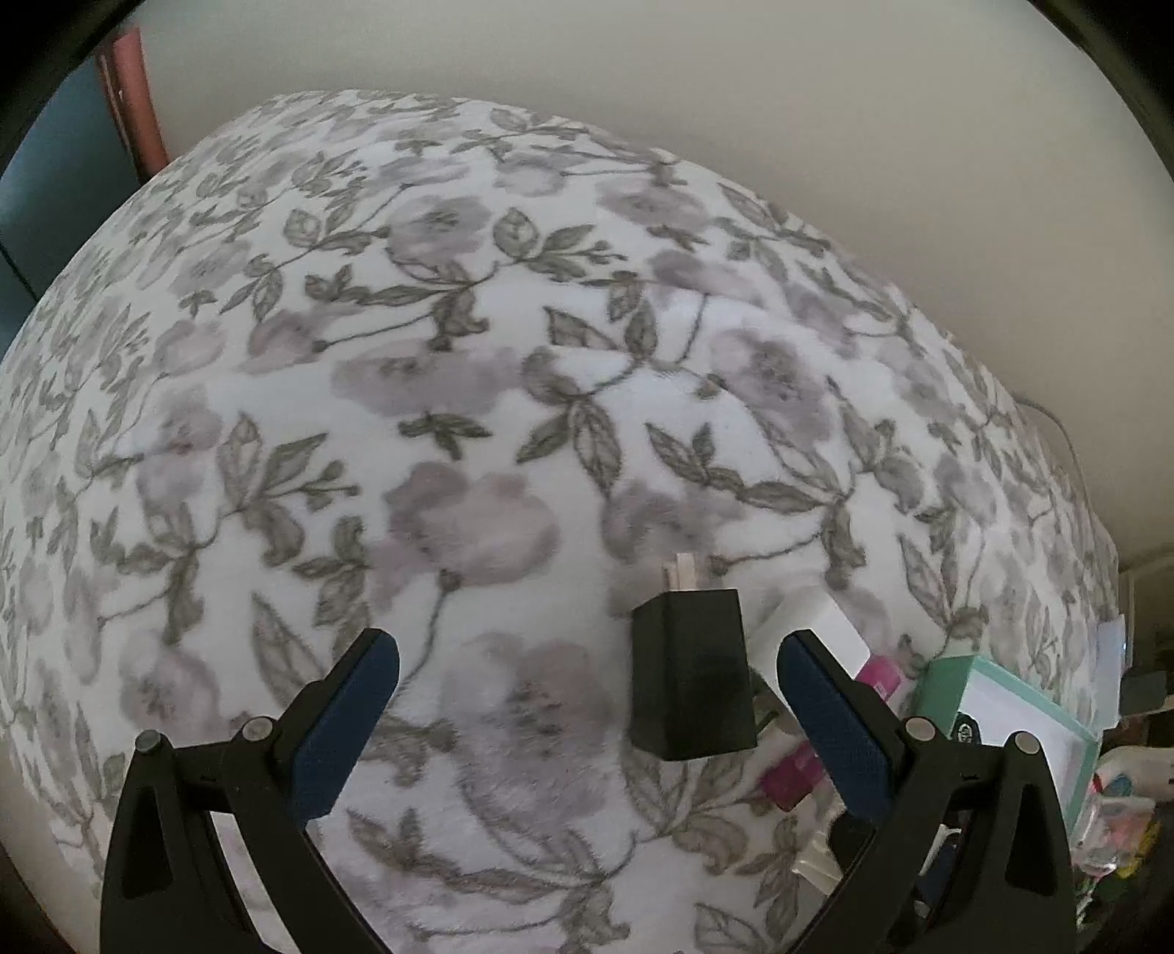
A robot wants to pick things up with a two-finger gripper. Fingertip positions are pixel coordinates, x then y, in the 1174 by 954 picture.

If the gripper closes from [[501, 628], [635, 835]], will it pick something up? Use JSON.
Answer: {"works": false, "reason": "misses"}

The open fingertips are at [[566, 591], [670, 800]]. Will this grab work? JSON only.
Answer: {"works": false, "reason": "slips"}

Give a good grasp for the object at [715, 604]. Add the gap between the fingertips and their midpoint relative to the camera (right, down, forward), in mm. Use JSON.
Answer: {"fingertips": [[675, 561], [694, 776]], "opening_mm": 79, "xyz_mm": [35, 58, 146]}

